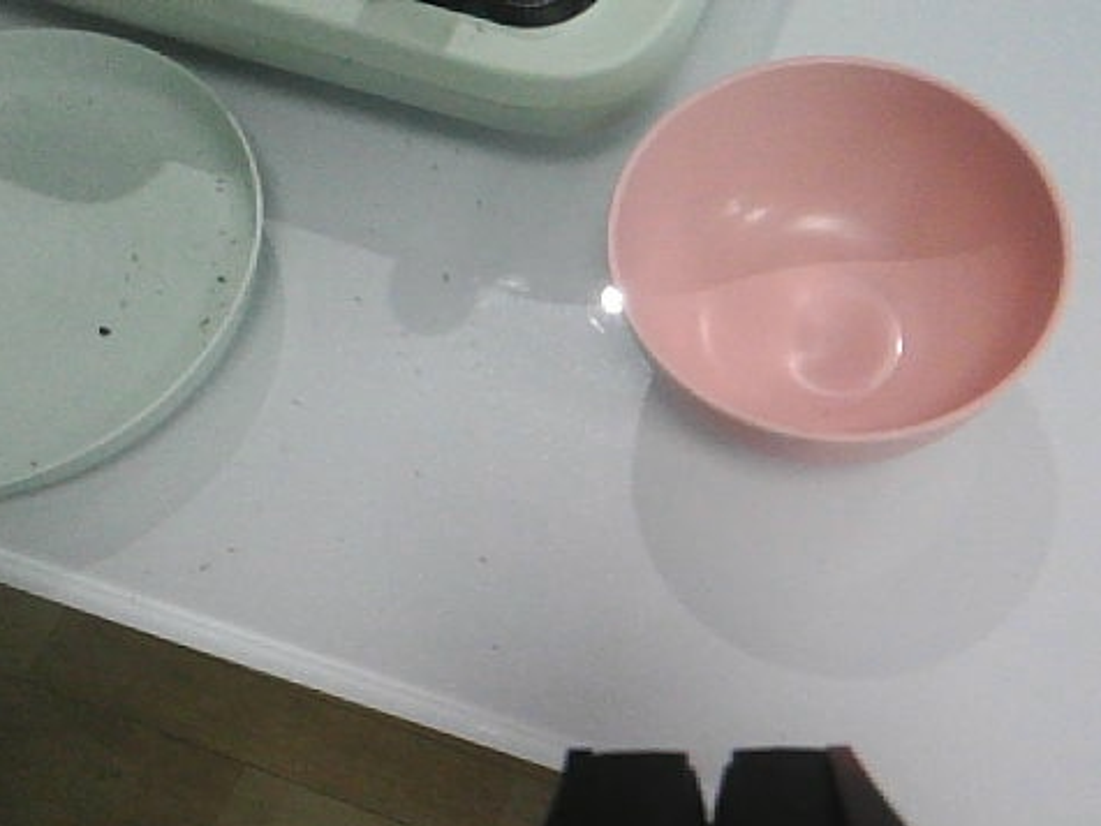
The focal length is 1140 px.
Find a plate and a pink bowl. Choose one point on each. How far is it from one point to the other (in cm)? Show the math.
Plate: pixel (107, 174), depth ~ 40.5 cm
Pink bowl: pixel (838, 241), depth ~ 38.1 cm
Offset across the image ~ 25.6 cm
Depth offset = 40.5 - 38.1 = 2.4 cm
Total distance = sqrt(offset across the image**2 + depth offset**2) = sqrt(25.6**2 + 2.4**2) = 25.7 cm
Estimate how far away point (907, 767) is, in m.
0.34
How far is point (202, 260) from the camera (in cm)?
39.1
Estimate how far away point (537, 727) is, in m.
0.34
